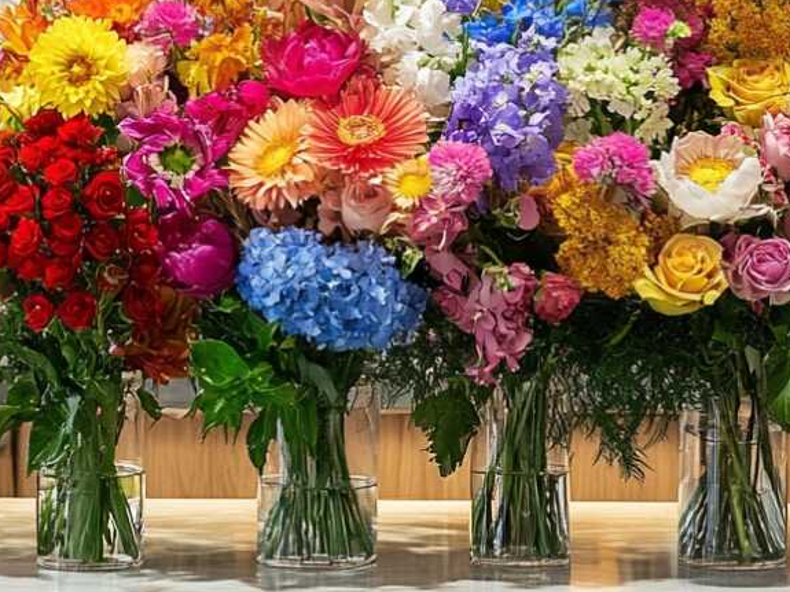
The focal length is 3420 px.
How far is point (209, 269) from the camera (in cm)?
319.0
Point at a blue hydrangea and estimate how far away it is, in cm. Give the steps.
Location: (329, 290)
Edge pixels: (239, 261), (419, 319)
Span in the image = √((419 − 239)² + (319 − 261)²) = 189 px
Real span ≈ 17.4 cm
Distance from the camera = focal length × real span / span in the image = 3420 × 17.4 / 189 = 314.9 cm
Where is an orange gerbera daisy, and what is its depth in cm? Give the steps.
Location: (368, 129)
Edge pixels: (308, 144), (426, 116)
Span in the image = √((426 − 308)² + (144 − 116)²) = 121 px
Real span ≈ 11.3 cm
Distance from the camera = focal length × real span / span in the image = 3420 × 11.3 / 121 = 319.4 cm
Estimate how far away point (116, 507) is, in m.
3.35
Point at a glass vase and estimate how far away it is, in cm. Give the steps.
Location: (521, 477)
Edge pixels: (520, 567), (521, 377)
Span in the image = √((521 − 520)² + (567 − 377)²) = 190 px
Real span ≈ 18.7 cm
Distance from the camera = focal length × real span / span in the image = 3420 × 18.7 / 190 = 336.6 cm
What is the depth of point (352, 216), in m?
3.14
